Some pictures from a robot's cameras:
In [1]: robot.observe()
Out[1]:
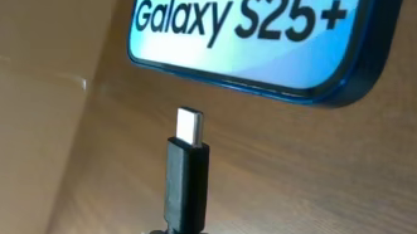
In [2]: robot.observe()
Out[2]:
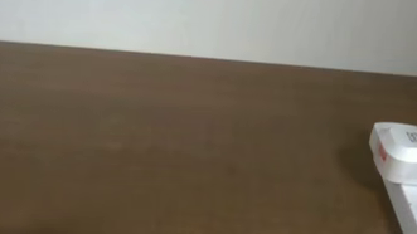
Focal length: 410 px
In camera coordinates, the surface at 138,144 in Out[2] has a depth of 17 in.
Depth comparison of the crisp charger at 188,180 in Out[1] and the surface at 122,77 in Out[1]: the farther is the surface at 122,77 in Out[1].
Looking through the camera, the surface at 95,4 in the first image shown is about 33 in away.
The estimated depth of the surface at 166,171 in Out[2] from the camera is 15 in.
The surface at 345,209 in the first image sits 13 in from the camera.
